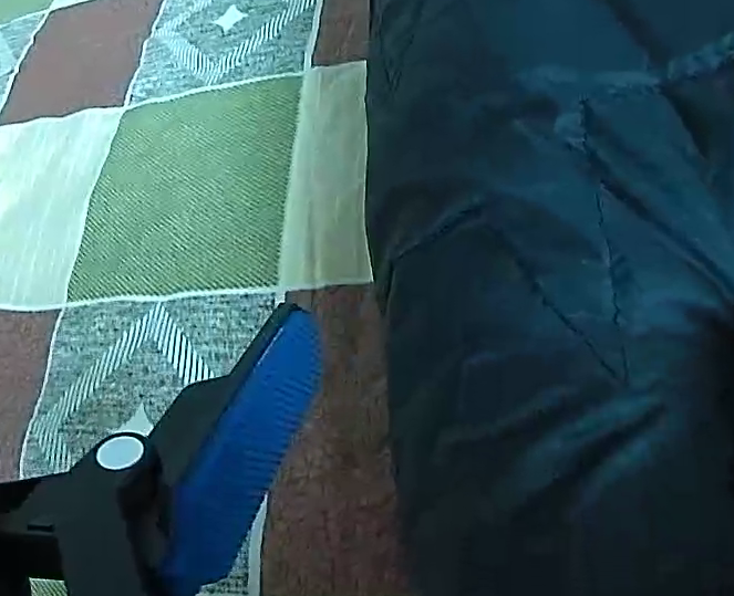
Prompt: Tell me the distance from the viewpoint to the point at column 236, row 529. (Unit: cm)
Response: 8.7 cm

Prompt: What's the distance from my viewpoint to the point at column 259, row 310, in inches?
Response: 9.3 in

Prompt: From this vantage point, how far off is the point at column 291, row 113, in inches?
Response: 11.0 in

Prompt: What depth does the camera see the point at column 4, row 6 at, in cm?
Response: 41.2 cm

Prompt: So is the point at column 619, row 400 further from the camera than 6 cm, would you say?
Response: Yes

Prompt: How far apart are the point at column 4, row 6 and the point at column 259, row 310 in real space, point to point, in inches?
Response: 13.7 in

